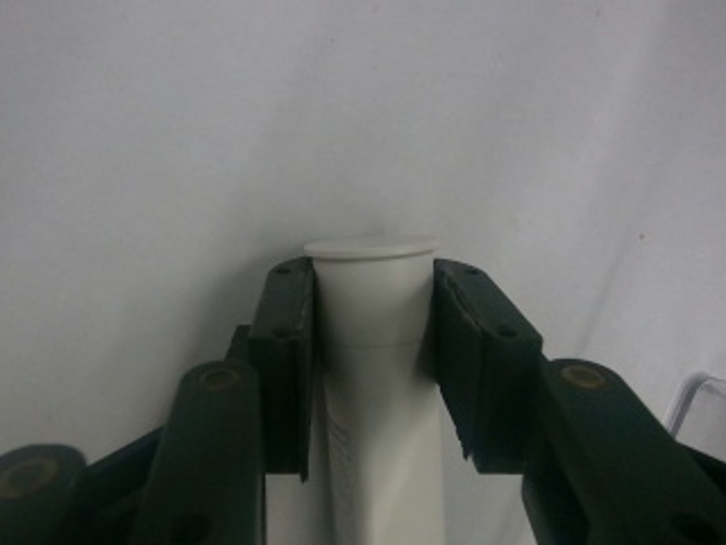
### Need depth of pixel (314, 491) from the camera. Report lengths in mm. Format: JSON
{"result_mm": 100}

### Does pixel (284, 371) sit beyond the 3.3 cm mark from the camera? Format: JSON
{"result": true}

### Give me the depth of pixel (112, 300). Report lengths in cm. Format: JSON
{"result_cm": 9.6}

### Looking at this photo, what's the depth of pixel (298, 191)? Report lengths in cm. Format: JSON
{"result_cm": 10.9}

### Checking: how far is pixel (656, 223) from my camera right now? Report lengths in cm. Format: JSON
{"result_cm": 14.5}

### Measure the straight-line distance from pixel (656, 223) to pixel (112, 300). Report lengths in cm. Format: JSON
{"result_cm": 14.4}

